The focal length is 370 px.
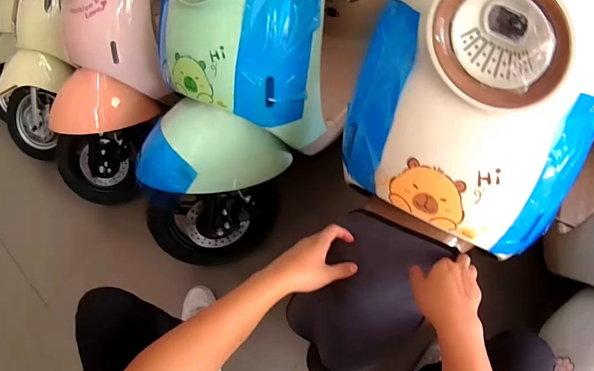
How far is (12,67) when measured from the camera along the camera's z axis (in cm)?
111.0

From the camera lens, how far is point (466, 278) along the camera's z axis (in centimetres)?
43.4

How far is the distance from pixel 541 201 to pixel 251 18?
543 mm

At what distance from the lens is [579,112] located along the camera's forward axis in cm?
34.5

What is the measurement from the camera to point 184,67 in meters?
0.67

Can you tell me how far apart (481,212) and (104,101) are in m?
1.06

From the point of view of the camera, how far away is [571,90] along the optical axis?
31.9 cm

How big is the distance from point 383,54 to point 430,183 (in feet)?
0.62

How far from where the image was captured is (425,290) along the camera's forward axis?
0.43m

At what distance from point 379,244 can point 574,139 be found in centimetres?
34.4

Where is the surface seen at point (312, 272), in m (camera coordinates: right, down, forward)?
(0.020, 0.119, 0.488)

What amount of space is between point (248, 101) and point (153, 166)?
287 mm

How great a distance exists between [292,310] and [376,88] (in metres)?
0.43

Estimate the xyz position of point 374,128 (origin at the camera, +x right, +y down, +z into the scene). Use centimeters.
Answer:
(11.1, -8.3, 51.6)

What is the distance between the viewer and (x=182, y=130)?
80.1 centimetres

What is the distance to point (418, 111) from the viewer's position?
43.7 cm

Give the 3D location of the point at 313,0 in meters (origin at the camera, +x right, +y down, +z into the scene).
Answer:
(0.022, -0.331, 0.595)

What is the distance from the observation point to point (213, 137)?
0.80m
